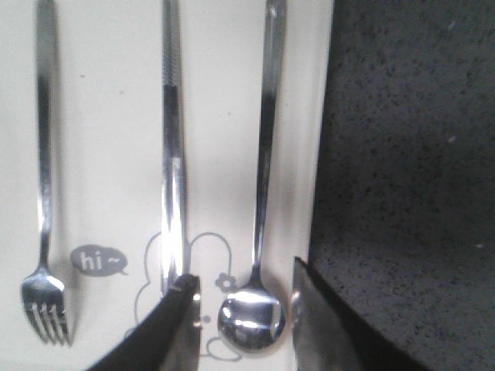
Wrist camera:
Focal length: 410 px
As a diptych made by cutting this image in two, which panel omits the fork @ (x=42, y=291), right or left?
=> right
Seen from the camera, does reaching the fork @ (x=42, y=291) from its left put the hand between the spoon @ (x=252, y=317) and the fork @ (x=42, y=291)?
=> no
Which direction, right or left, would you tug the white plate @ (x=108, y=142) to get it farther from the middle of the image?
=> left
